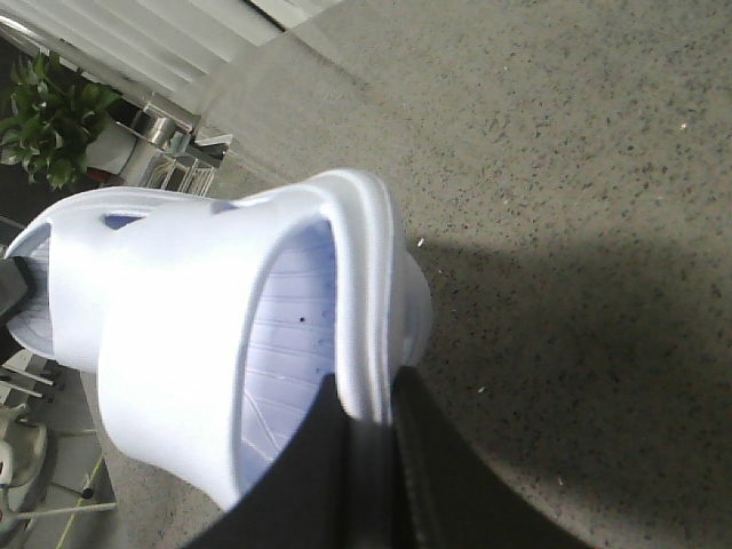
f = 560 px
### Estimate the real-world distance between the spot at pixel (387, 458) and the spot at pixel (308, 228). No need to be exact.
Straight line: 6 cm.

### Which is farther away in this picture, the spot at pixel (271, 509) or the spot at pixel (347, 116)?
The more distant is the spot at pixel (347, 116).

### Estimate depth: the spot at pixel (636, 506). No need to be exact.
I'd say 20 cm.

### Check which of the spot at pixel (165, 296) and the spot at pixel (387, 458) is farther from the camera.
The spot at pixel (165, 296) is further.

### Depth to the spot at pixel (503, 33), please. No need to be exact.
Maybe 39 cm.

